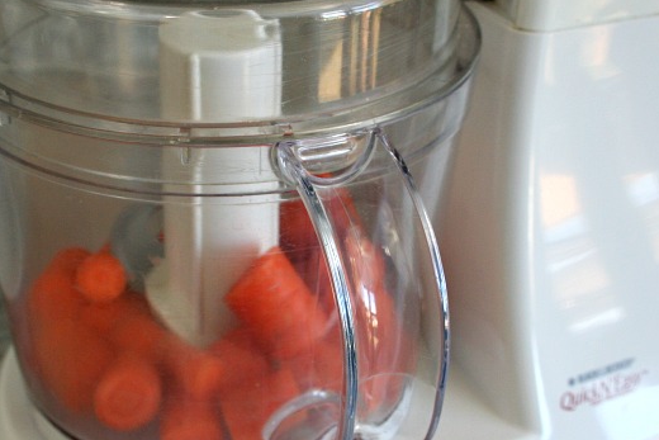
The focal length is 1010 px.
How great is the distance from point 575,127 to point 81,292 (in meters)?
0.24

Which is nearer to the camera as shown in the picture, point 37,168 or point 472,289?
point 37,168

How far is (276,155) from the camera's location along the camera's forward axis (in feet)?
1.26

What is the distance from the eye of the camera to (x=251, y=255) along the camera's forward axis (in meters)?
0.42

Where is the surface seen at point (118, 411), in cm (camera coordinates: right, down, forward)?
(-10, 9, 45)

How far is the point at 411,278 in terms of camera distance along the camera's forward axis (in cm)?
43

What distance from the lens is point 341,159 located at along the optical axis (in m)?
0.40

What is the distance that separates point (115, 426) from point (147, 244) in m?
0.09

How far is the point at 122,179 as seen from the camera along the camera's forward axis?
0.41 meters

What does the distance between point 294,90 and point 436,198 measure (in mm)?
123

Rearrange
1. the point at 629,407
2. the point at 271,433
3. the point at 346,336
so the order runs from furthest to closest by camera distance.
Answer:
1. the point at 629,407
2. the point at 271,433
3. the point at 346,336

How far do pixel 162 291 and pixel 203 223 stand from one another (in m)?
0.04

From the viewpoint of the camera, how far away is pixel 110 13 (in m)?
0.39

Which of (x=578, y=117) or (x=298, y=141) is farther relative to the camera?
(x=578, y=117)

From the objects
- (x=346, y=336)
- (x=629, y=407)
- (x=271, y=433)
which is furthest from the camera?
(x=629, y=407)

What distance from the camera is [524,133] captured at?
1.57ft

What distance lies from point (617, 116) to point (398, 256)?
146mm

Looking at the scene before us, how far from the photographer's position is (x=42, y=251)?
0.46 metres

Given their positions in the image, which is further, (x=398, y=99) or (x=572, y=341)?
(x=572, y=341)

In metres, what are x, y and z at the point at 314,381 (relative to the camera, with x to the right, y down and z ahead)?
(-0.01, 0.07, 0.45)

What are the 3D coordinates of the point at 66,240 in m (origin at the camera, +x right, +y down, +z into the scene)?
(-0.12, 0.01, 0.45)

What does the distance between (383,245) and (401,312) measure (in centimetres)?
3

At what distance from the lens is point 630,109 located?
0.50m
